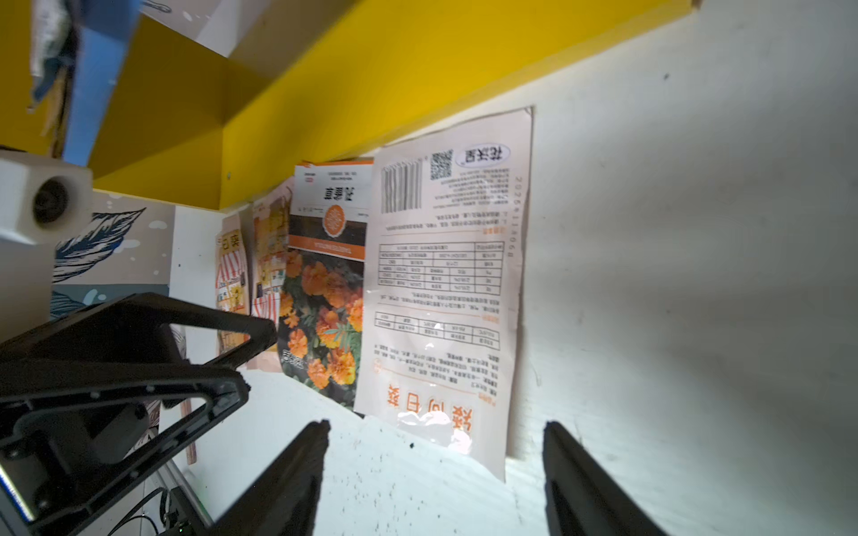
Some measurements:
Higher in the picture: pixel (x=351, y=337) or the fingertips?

Pixel (x=351, y=337) is higher in the picture.

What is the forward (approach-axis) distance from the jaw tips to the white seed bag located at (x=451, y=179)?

Around 11.4 cm forward.

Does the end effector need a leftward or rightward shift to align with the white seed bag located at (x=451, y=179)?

Going by the photo, right.

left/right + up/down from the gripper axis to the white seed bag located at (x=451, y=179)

It's 1.0 cm right and 5.1 cm up in the gripper's frame.

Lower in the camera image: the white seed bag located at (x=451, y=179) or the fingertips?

In the camera image, the fingertips appear lower than the white seed bag located at (x=451, y=179).

